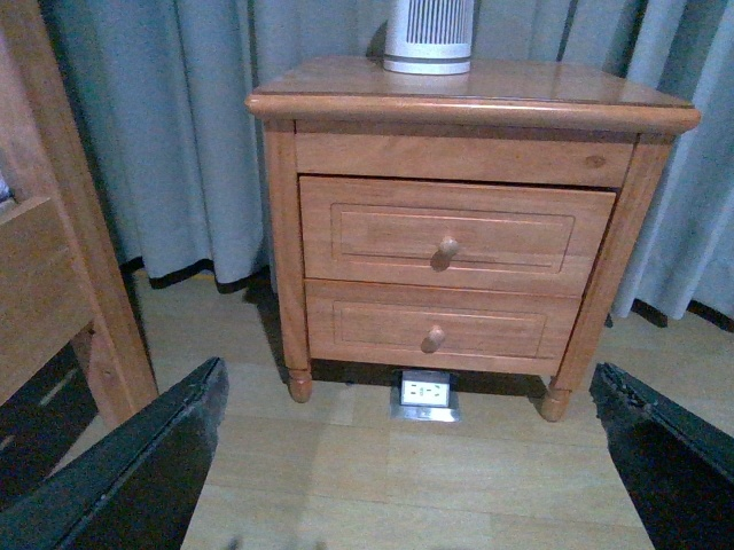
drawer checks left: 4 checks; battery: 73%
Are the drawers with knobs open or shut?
Both shut
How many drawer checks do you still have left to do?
I have 4 drawer checks left to do.
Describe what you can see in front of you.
A wooden cabinet with knobbed drawers stands on a wood-look floor before blue-grey curtains, with a white cylindrical object on top and a metal-framed floor outlet below.
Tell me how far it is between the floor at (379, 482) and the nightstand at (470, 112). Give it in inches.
19.6 inches
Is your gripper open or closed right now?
My gripper is open, with its two dark fingers spread well apart.
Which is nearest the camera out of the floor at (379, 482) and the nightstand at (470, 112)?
the nightstand
